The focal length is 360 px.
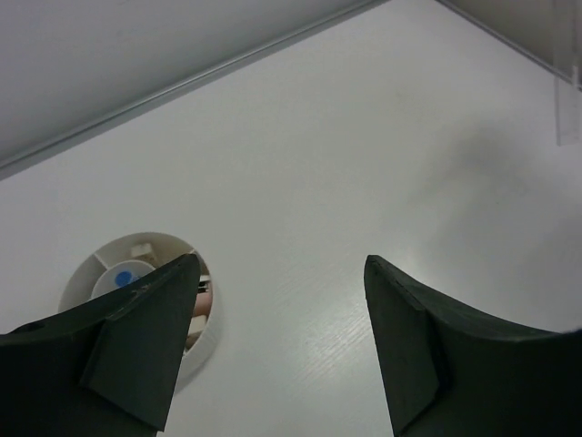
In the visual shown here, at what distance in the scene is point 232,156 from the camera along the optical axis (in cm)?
54.2

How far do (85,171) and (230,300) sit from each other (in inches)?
12.01

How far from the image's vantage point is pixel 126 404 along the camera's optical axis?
3.45 inches

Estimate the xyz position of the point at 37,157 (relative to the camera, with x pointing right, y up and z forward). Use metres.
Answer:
(-0.406, 0.105, 0.558)

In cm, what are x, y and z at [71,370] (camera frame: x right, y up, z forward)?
(-4.2, -2.8, 6.7)

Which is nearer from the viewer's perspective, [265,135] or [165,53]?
[265,135]

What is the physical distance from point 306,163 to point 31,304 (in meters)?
0.402

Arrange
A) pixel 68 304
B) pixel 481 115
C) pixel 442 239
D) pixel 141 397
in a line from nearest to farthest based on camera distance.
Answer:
1. pixel 141 397
2. pixel 68 304
3. pixel 442 239
4. pixel 481 115

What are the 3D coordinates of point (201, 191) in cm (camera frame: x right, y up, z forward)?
(-13.2, 4.5, 50.9)

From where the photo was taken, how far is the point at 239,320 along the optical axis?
1.380 ft

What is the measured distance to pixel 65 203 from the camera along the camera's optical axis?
49.8 centimetres

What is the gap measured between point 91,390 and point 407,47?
76.0cm

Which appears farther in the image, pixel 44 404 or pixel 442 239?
pixel 442 239

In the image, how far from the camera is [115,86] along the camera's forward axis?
1.945 ft

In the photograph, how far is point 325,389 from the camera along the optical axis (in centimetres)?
38.5

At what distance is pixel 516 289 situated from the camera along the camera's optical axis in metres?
0.443

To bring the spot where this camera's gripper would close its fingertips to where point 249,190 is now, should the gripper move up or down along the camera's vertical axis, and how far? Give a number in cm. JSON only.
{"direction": "up", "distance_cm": 6.3}

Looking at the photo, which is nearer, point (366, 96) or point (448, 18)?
point (366, 96)

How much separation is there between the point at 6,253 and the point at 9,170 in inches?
6.34

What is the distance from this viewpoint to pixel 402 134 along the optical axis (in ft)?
1.866

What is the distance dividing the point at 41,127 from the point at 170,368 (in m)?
0.610

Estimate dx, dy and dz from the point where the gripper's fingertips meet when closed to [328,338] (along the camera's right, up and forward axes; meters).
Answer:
(0.047, -0.117, 0.262)

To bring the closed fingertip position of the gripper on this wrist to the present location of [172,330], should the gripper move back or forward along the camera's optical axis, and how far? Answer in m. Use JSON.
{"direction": "back", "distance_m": 0.029}

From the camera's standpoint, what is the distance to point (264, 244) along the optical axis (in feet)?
1.542

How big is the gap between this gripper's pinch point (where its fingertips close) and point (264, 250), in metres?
0.318

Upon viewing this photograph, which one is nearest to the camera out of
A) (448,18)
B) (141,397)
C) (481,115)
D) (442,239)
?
(141,397)

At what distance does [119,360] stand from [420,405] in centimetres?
7.3
